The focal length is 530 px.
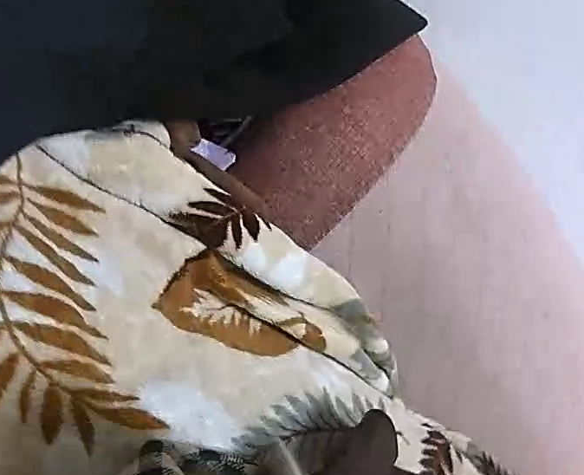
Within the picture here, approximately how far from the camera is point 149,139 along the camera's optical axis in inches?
12.98

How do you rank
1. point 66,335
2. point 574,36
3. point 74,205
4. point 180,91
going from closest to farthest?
point 66,335 < point 74,205 < point 180,91 < point 574,36

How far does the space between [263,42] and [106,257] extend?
209mm

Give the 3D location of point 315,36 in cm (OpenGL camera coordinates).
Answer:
(2.6, 16.6, -42.1)

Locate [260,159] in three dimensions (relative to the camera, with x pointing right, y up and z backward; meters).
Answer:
(-0.025, 0.066, -0.446)

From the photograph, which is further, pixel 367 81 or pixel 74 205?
pixel 367 81

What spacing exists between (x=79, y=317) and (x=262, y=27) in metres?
0.265

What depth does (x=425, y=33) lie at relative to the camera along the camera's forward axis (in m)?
0.624

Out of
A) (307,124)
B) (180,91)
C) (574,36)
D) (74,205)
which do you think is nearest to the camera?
(74,205)

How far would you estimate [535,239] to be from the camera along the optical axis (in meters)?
0.508

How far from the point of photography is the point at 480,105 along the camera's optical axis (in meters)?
0.659

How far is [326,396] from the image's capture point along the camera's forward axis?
40.3 cm

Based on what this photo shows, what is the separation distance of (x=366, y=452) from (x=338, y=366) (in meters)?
0.108

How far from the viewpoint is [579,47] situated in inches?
23.59

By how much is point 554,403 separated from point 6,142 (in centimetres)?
57.6

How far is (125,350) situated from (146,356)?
14mm

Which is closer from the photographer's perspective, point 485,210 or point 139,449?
point 139,449

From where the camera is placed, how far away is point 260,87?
40.1cm

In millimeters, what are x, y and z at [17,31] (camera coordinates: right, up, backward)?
(-114, 100, -207)

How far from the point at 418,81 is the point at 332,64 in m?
0.098

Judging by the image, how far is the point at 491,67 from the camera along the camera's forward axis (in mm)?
635

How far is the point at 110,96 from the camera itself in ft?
0.994

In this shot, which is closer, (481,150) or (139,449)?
(139,449)
